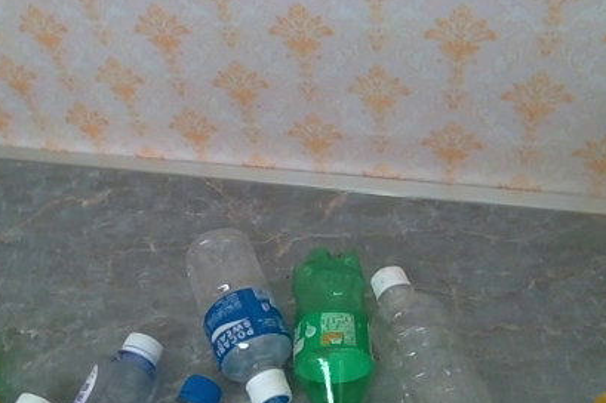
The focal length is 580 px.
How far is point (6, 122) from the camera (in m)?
0.74
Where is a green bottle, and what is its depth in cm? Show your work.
Location: (331, 342)
Edge pixels: (294, 350), (371, 350)
Apparent size = 371 − 294 = 77 px
Real size ≈ 5.8 cm
Depth = focal length × real size / apparent size = 580 × 5.8 / 77 = 43.7 cm
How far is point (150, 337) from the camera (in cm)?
52.5
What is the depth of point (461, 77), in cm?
52.4
